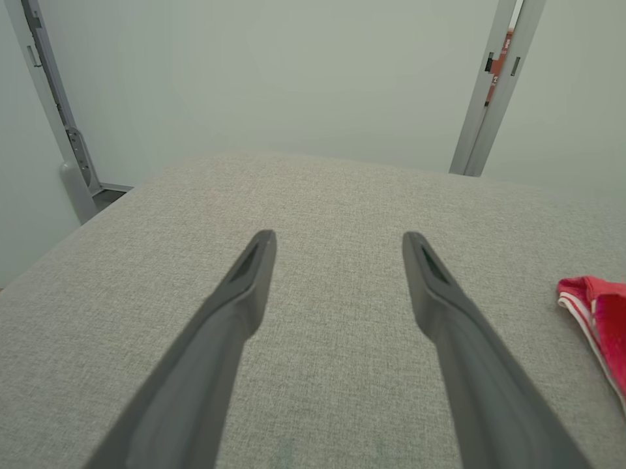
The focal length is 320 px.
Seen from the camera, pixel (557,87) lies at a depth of 0.59 meters.
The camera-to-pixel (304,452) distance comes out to 0.16 meters.
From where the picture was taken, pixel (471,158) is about 0.71 meters away.
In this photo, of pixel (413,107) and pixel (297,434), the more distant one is pixel (413,107).
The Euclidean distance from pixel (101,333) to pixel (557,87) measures 0.82 meters.
